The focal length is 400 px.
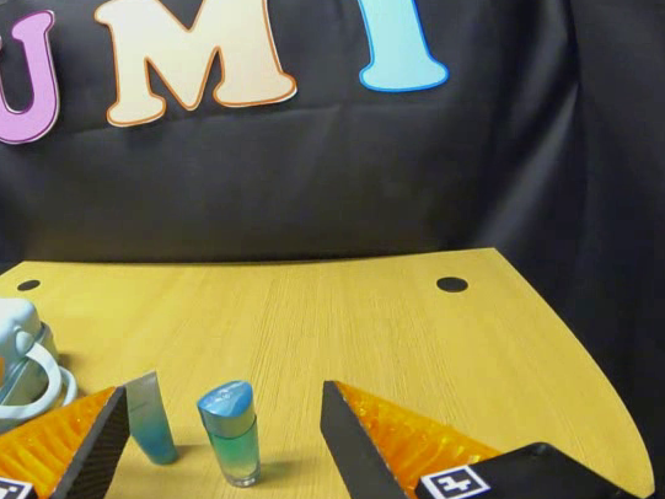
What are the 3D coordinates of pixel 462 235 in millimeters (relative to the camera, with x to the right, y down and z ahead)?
(279, -29, 807)

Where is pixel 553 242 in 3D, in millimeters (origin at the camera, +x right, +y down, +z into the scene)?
(489, -6, 763)

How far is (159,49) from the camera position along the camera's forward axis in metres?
0.59

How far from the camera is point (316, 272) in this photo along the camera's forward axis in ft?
2.48

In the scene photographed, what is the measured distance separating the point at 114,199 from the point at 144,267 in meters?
0.18

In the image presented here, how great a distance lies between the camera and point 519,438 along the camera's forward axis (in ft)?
1.15

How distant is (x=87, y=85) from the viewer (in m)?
0.60

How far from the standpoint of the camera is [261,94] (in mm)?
655

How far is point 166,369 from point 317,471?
26.4 cm

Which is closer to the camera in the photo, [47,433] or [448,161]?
[47,433]

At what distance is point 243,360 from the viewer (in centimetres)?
50.9

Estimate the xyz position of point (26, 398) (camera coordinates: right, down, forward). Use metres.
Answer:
(-0.339, 0.214, 0.331)

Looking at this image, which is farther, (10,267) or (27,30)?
(10,267)

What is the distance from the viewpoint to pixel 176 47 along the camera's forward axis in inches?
23.53

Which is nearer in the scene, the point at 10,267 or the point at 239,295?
the point at 239,295

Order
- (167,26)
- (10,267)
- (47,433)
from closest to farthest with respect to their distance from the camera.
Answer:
(47,433), (167,26), (10,267)

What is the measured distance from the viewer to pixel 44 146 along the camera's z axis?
64.1cm

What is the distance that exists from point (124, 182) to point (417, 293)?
605mm

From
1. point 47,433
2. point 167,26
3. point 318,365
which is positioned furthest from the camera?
point 167,26

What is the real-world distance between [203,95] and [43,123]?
357mm

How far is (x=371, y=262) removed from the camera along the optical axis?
793mm

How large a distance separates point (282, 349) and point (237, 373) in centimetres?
7.7

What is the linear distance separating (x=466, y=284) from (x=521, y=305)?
0.12m
